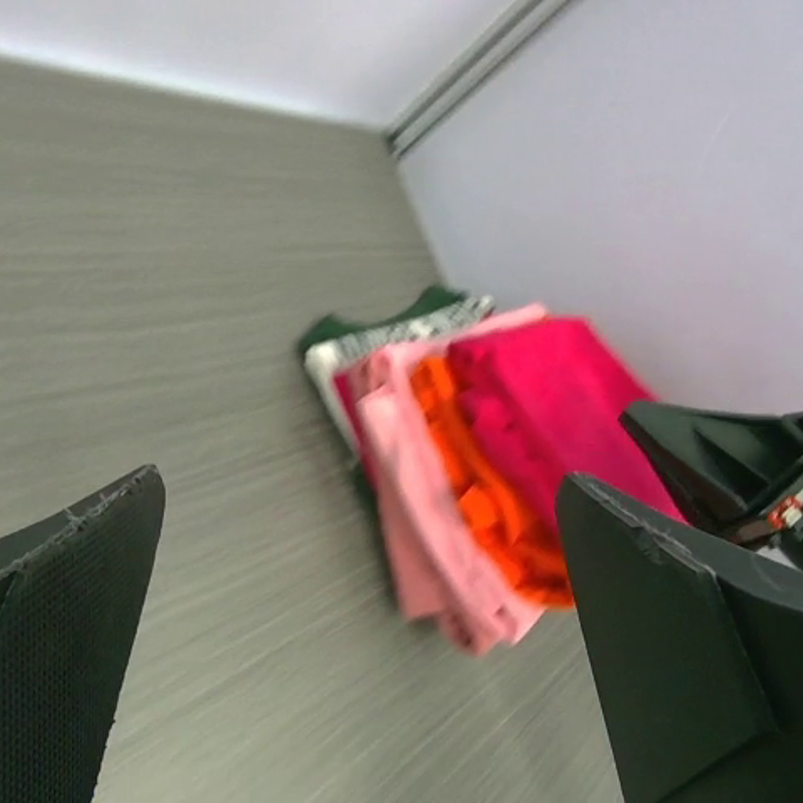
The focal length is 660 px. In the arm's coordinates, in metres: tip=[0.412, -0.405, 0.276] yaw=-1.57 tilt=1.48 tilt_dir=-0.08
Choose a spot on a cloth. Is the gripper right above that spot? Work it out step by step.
Cloth: at (511, 534)
Going straight down, the gripper lands at: (33, 663)
Error right in the picture ≈ 0.229 m
Error up in the picture ≈ 0.088 m
Picture right, in the arm's axes = (cos(yaw), sin(yaw)) = (cos(-1.57), sin(-1.57)) = (0.001, -1.000)
Picture up, in the arm's axes = (-sin(yaw), cos(yaw)) = (1.000, 0.001)
Move = error right × picture right + error up × picture up = 0.229 × (0.001, -1.000) + 0.088 × (1.000, 0.001) = (0.088, -0.229) m
New position = tip + move = (0.412, -0.405) + (0.088, -0.229) = (0.500, -0.634) m
Distance to move = √(0.088² + (-0.229)²) = 0.245 m
Lined up (within 0.02 m)? 0.245 ≥ 0.02, so no
